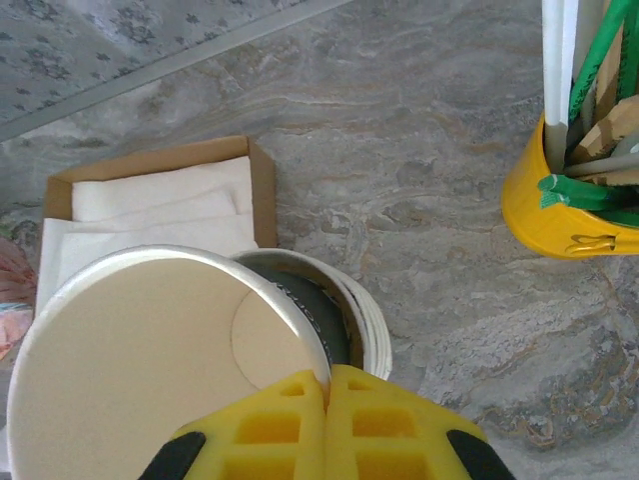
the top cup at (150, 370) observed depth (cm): 13.2
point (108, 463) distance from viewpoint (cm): 11.4
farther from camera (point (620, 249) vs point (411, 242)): point (411, 242)
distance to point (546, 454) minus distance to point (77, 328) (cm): 16.8
